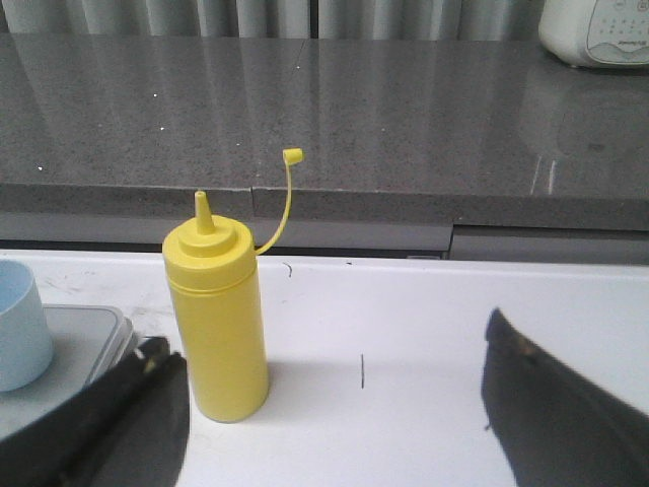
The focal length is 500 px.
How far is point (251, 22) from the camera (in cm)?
103.2
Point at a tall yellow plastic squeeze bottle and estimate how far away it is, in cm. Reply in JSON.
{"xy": [208, 253], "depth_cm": 32.3}
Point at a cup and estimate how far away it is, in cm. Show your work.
Location: (25, 339)
Edge pixels: (26, 266), (26, 384)
Size in pixels = 384 - 266 = 118 px
Actual size ≈ 9.3 cm
Depth = focal length * actual size / size in pixels = 500 * 9.3 / 118 = 39.4 cm
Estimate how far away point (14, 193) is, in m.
0.552
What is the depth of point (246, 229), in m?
0.351
